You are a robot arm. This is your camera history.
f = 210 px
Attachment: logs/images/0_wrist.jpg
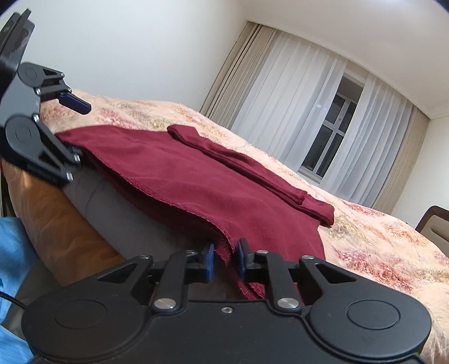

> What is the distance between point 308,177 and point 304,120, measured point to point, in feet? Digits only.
2.7
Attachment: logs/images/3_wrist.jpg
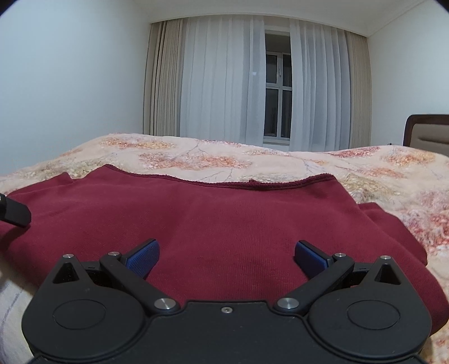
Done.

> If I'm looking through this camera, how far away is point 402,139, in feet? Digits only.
5.4
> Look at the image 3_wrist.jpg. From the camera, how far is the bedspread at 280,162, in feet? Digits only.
1.8
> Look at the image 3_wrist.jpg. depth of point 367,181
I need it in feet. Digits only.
1.2
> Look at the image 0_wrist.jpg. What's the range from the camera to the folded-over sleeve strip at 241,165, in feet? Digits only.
1.6
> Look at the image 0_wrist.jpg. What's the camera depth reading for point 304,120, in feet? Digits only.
8.7
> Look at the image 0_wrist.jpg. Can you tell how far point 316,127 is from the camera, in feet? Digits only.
8.6
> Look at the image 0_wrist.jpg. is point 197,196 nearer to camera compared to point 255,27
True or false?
True
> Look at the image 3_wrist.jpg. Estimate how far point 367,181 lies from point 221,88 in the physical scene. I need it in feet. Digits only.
8.5
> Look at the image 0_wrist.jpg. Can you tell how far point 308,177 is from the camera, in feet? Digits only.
9.6
